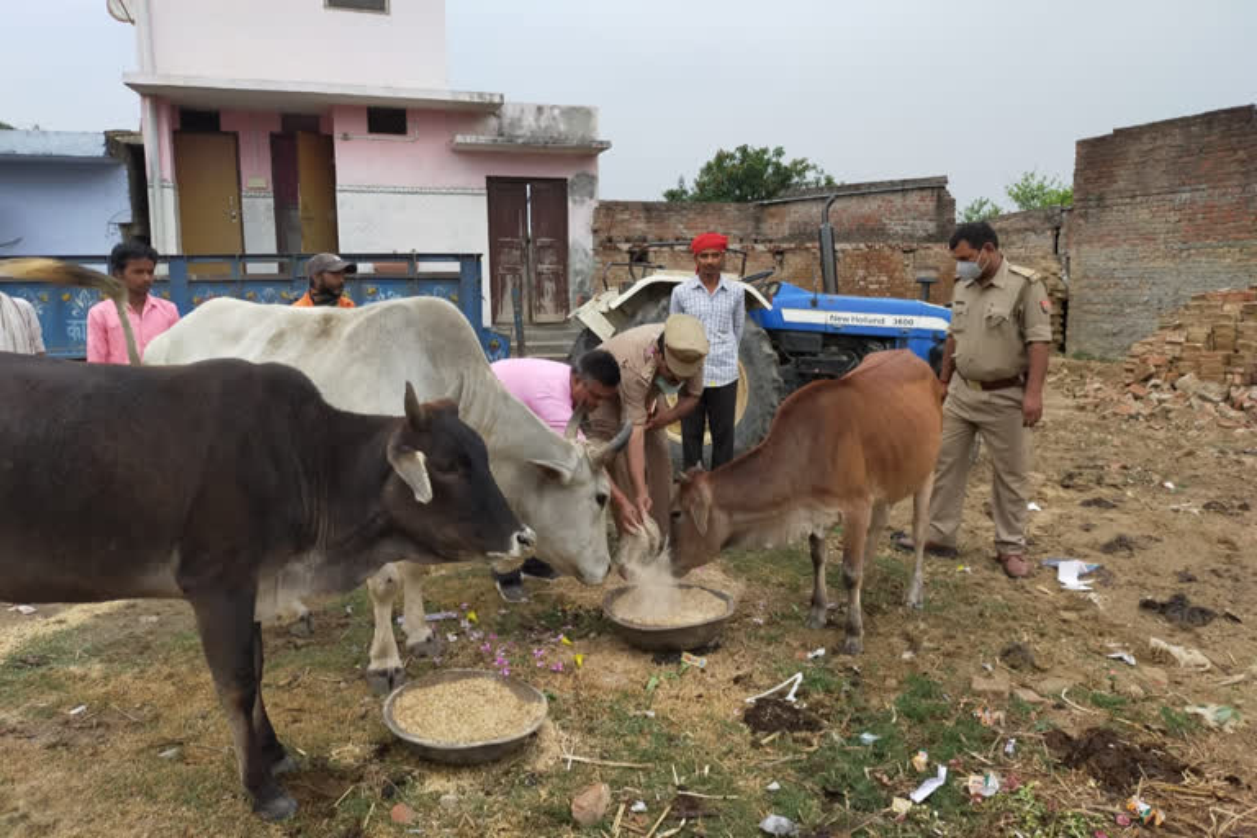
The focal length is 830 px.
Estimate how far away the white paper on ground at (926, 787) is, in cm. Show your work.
Edge pixels: (911, 801), (947, 767)
Real span ≈ 18.4 cm
Apparent span = √((947 - 911)² + (801 - 767)²) = 50 px
Depth = focal length · real span / apparent span = 830 · 18.4 / 50 = 305.4 cm
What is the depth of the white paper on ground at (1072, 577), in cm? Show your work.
Edge pixels: (1045, 564), (1093, 576)
Real span ≈ 31.8 cm
Apparent span = √((1093 - 1045)² + (576 - 564)²) = 49 px
Depth = focal length · real span / apparent span = 830 · 31.8 / 49 = 538.7 cm
